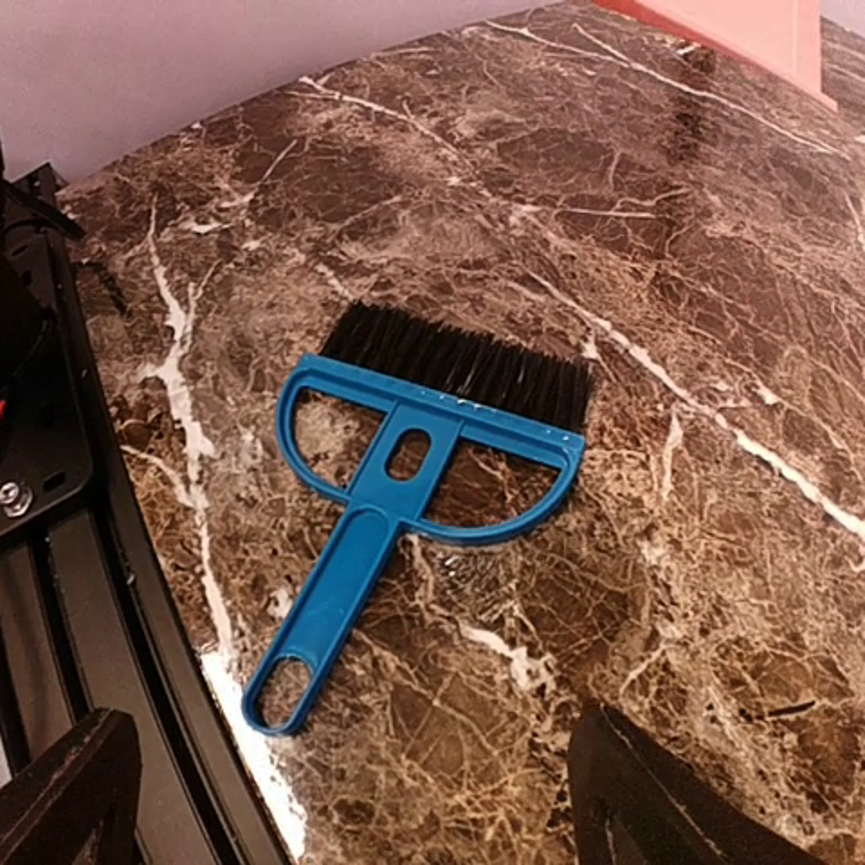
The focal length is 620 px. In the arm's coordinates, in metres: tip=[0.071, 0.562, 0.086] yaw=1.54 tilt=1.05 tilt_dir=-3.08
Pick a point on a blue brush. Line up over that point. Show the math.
Blue brush: at (413, 460)
Going straight down, the gripper lands at: (396, 770)
Offset right in the picture: about 0.009 m
Offset up in the picture: about 0.099 m
Picture right, in the arm's axes = (cos(yaw), sin(yaw)) = (cos(1.54), sin(1.54)) = (0.031, 1.000)
Picture up, in the arm's axes = (-sin(yaw), cos(yaw)) = (-1.000, 0.031)
Move = offset right * picture right + offset up * picture up = 0.009 * (0.031, 1.000) + 0.099 * (-1.000, 0.031) = (-0.099, 0.012) m
Target = tip + move = (0.071, 0.562) + (-0.099, 0.012) = (-0.028, 0.574) m
Length of the move = sqrt((-0.099)^2 + 0.012^2) = 0.100 m
Lined up before the move (within 0.02 m)? 0.100 >= 0.02, so no
